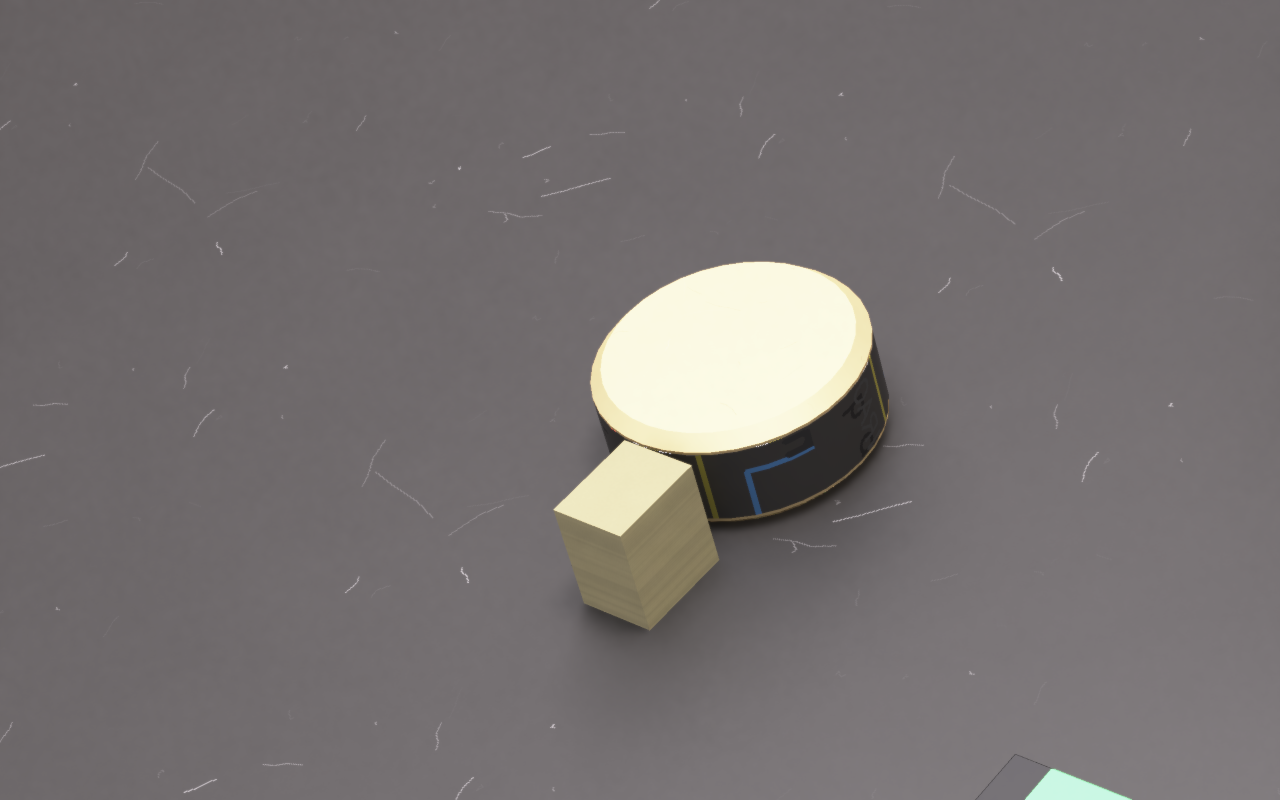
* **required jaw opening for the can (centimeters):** 8.4
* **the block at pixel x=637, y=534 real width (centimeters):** 4.8
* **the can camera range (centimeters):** 118.0
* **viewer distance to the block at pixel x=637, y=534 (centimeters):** 114.5
